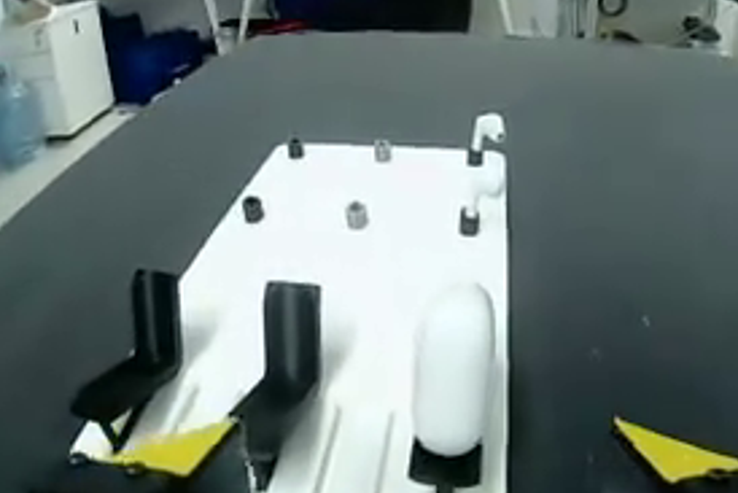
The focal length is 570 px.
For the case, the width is 2 centimetres.
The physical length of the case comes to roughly 5 centimetres.
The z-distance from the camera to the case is 16 centimetres.
